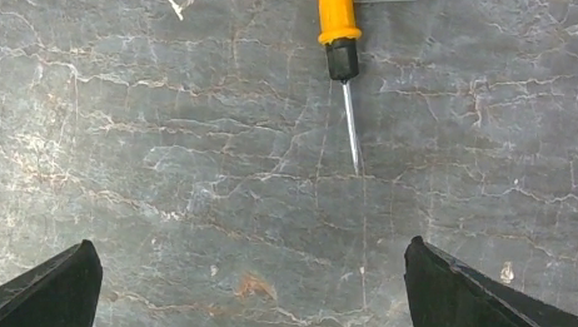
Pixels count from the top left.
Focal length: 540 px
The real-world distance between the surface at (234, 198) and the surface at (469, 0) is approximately 14.6 cm.
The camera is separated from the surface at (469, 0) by 26.5 cm.
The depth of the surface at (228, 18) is 26.1 cm.
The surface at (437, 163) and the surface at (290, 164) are 7.1 cm apart.
